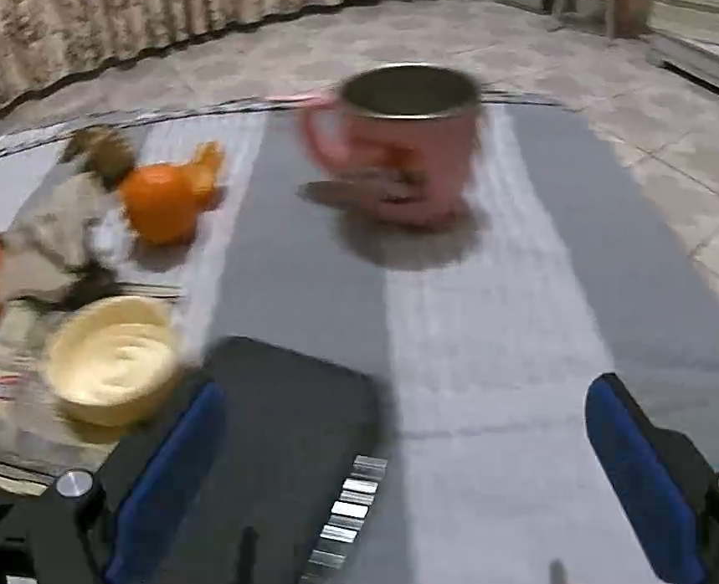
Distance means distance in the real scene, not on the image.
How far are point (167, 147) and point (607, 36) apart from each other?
2.291 meters

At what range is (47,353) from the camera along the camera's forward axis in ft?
0.673

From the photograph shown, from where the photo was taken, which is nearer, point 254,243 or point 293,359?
point 293,359

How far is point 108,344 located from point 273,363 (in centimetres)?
7.8

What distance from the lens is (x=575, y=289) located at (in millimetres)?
230

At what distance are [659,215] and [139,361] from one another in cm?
29.1

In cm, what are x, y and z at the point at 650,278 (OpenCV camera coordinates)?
(14.7, -0.4, 23.3)

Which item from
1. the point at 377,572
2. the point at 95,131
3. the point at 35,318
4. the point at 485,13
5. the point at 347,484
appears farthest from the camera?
the point at 485,13

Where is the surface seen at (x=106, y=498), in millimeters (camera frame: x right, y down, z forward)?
(-43, 36, 75)

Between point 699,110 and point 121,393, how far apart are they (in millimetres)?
1890

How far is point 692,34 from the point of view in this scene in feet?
4.859

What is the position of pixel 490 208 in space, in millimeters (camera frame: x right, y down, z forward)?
(73, -46, 280)

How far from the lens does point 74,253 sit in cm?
22.1

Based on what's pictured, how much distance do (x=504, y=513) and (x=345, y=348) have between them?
0.095 metres

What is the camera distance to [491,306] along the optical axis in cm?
22.7

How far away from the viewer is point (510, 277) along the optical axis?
240mm

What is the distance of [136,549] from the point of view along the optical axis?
7.1cm

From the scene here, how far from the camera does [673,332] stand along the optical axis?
0.678ft

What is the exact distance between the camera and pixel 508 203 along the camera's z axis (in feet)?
0.924

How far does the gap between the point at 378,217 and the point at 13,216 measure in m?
0.264

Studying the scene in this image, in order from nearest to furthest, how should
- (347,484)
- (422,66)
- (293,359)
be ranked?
1. (347,484)
2. (293,359)
3. (422,66)

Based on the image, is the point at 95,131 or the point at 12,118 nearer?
the point at 95,131
